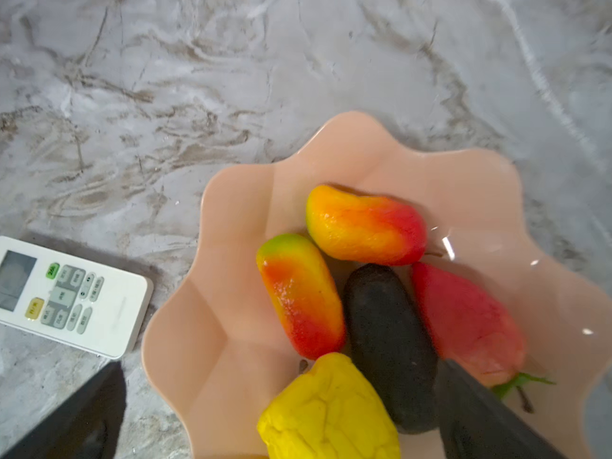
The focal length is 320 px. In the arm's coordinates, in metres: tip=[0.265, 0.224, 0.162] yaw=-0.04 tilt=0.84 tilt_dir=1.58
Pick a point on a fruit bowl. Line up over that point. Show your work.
Fruit bowl: at (220, 357)
Going straight down, the gripper lands at: (290, 348)
Offset right in the image ≈ -0.044 m
Offset up in the image ≈ -0.004 m
Image right, in the arm's axes = (cos(yaw), sin(yaw)) = (cos(-0.04), sin(-0.04)) = (0.999, -0.040)
Image up, in the arm's axes = (-sin(yaw), cos(yaw)) = (0.040, 0.999)
Move = offset right · image right + offset up · image up = -0.044 · (0.999, -0.040) + (-0.004) · (0.040, 0.999) = (-0.044, -0.002) m
New position = tip + move = (0.265, 0.224) + (-0.044, -0.002) = (0.221, 0.222) m
Length of the move = √((-0.044)² + (-0.002)²) = 0.044 m
Lined up already (within 0.02 m)? 0.044 ≥ 0.02, so no
